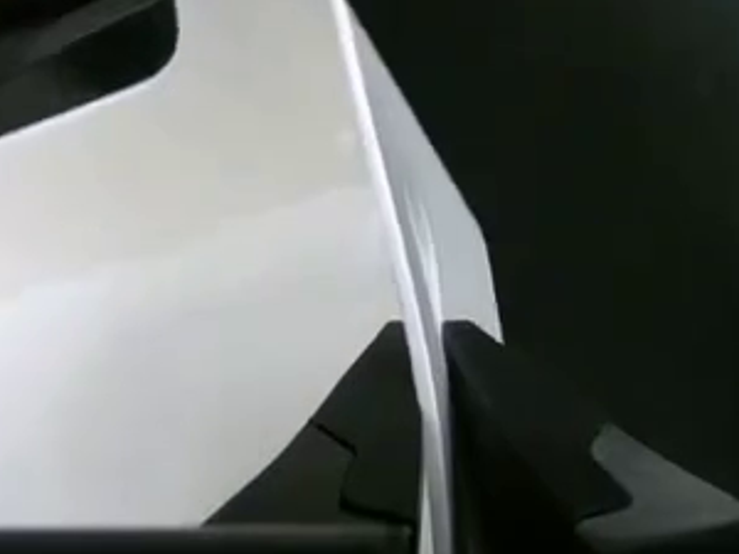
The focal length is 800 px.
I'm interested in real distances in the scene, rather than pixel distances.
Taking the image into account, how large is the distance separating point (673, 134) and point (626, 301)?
84 millimetres

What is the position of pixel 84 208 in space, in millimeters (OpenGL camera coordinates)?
(-76, 19, -213)

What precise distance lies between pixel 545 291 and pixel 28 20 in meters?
0.337

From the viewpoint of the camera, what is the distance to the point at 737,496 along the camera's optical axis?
32.3 centimetres

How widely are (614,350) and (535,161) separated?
9.6cm

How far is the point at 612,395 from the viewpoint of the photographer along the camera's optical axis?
344mm

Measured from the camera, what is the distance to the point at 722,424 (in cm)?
33.2

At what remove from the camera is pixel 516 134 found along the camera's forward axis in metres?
0.386

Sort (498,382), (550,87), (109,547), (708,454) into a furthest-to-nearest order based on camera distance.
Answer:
(550,87), (708,454), (498,382), (109,547)

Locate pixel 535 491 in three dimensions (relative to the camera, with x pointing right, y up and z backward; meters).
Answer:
(0.014, -0.018, -0.069)

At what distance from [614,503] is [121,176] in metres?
0.170

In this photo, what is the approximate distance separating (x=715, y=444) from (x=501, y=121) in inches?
6.83

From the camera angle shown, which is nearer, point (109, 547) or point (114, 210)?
point (109, 547)

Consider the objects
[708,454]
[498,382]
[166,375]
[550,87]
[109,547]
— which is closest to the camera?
[109,547]

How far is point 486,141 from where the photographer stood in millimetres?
389

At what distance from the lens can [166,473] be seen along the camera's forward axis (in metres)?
0.196

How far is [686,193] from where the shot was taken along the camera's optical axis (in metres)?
0.362

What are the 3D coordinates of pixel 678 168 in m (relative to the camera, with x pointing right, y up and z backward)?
(0.142, 0.050, -0.366)

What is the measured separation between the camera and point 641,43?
15.25 inches

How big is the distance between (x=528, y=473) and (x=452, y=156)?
1.077ft

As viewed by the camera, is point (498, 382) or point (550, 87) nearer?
point (498, 382)

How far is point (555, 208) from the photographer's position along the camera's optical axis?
0.372m
